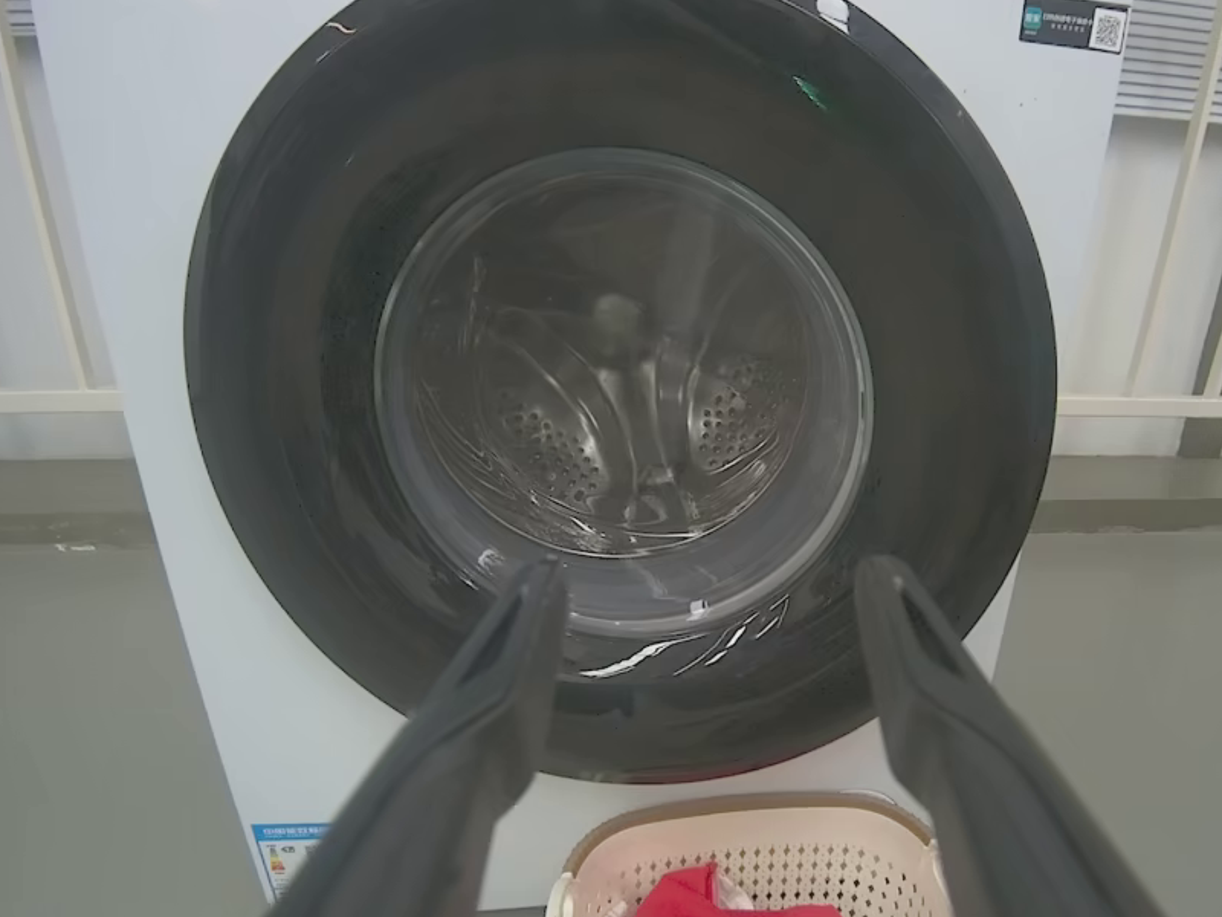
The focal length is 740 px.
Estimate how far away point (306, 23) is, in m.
0.378
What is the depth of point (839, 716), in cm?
52.9
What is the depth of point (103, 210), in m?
0.390
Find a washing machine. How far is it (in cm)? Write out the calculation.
Location: (584, 213)
Endpoints: (126, 415), (1053, 415)
Size in pixels = 1053 - 126 = 927 px
Real size ~ 56.2 cm
Distance = focal length * real size / size in pixels = 740 * 56.2 / 927 = 44.9 cm
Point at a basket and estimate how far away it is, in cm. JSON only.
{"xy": [808, 847], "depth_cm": 62.2}
